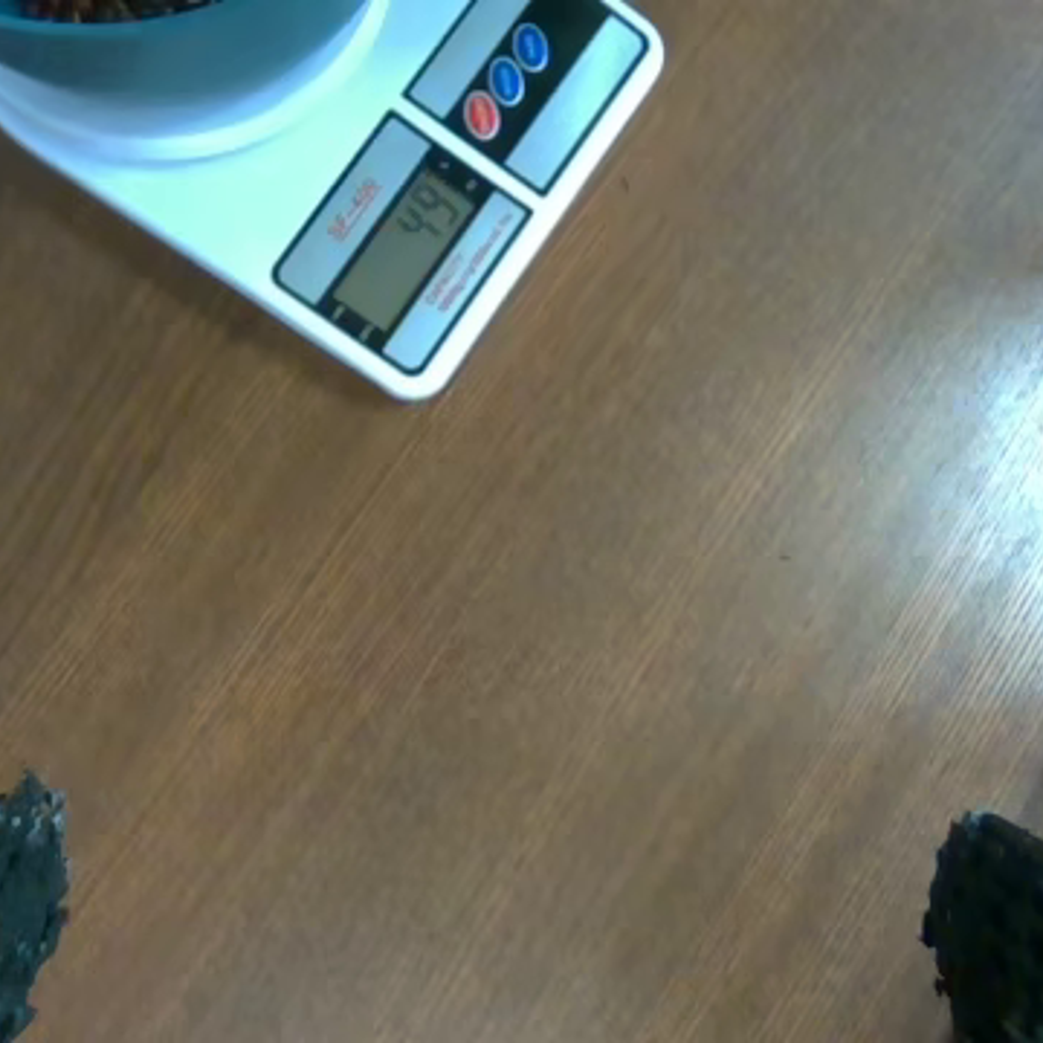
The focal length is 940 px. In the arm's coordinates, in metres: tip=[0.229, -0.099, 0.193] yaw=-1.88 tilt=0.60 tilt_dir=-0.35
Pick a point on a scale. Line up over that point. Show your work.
Scale: at (360, 169)
Where the gripper would land: (494, 719)
Offset right in the picture ~ -0.044 m
Offset up in the picture ~ 0.172 m
Picture right, in the arm's axes = (cos(yaw), sin(yaw)) = (cos(-1.88), sin(-1.88)) = (-0.304, -0.953)
Picture up, in the arm's axes = (-sin(yaw), cos(yaw)) = (0.953, -0.304)
Move = offset right * picture right + offset up * picture up = -0.044 * (-0.304, -0.953) + 0.172 * (0.953, -0.304) = (0.177, -0.010) m
New position = tip + move = (0.229, -0.099) + (0.177, -0.010) = (0.406, -0.109) m
Distance to move = sqrt(0.177**2 + (-0.010)**2) = 0.177 m
Lined up already (within 0.02 m)? 0.177 >= 0.02, so no
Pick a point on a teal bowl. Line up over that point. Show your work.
Teal bowl: at (212, 47)
Where the gripper would land: (494, 719)
Offset right in the picture ~ -0.074 m
Offset up in the picture ~ 0.172 m
Picture right, in the arm's axes = (cos(yaw), sin(yaw)) = (cos(-1.88), sin(-1.88)) = (-0.304, -0.953)
Picture up, in the arm's axes = (-sin(yaw), cos(yaw)) = (0.953, -0.304)
Move = offset right * picture right + offset up * picture up = -0.074 * (-0.304, -0.953) + 0.172 * (0.953, -0.304) = (0.186, 0.018) m
New position = tip + move = (0.229, -0.099) + (0.186, 0.018) = (0.415, -0.081) m
Distance to move = sqrt(0.186**2 + 0.018**2) = 0.187 m
Lined up already (within 0.02 m)? 0.187 >= 0.02, so no
